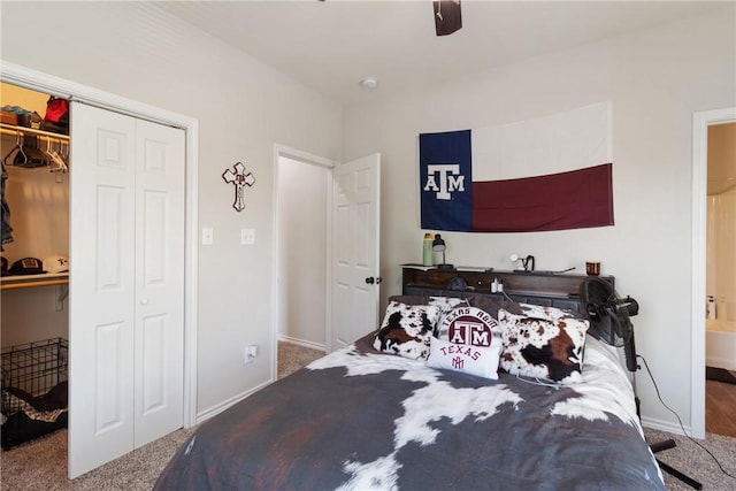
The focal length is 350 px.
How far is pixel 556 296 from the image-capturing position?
247 cm

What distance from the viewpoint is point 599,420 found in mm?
1328

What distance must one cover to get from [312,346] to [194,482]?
9.65 ft

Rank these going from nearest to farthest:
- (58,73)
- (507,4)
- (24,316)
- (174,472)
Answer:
(174,472), (58,73), (507,4), (24,316)

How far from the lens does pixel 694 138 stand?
2.25 m

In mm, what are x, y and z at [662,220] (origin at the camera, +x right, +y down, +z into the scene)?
(1982, -170, 2355)

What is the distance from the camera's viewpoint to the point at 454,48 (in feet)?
8.60

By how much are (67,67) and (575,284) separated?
3.31 metres

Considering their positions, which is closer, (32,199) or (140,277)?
(140,277)

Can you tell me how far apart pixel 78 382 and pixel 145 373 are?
341 millimetres

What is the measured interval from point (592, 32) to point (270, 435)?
10.1ft

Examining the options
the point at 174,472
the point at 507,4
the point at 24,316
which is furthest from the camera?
the point at 24,316

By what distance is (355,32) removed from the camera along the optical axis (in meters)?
2.42

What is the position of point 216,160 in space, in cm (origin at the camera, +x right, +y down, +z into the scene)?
(-110, -62, 254)

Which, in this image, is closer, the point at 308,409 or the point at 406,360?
the point at 308,409

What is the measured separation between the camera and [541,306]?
2.35 metres

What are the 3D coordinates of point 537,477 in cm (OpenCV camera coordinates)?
(50, 68, 102)

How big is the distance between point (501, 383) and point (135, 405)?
2.14 m

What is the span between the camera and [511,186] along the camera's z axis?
2.82m

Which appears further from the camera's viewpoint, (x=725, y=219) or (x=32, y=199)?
(x=725, y=219)

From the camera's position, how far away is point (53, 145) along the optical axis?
2.68 metres

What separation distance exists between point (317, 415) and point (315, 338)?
110 inches

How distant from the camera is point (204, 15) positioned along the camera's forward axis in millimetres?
2260
